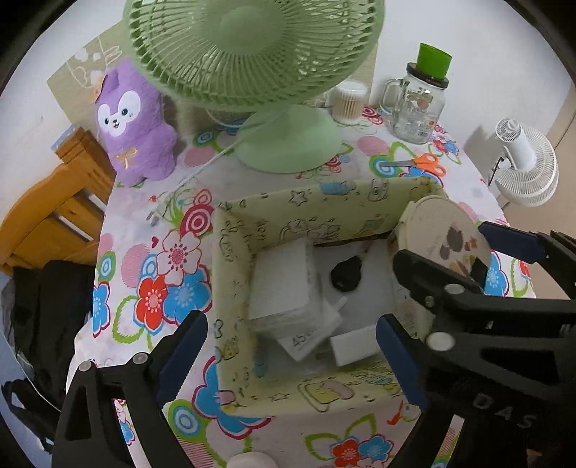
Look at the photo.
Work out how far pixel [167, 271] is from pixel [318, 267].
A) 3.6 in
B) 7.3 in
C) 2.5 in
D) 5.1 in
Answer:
B)
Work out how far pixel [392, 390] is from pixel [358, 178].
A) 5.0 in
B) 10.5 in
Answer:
B)
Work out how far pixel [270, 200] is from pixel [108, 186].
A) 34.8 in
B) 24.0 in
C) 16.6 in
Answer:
C)
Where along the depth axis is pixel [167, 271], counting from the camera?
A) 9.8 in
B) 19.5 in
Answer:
A)
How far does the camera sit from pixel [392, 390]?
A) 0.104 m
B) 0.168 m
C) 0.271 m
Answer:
A)
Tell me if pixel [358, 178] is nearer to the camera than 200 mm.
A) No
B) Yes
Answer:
A)
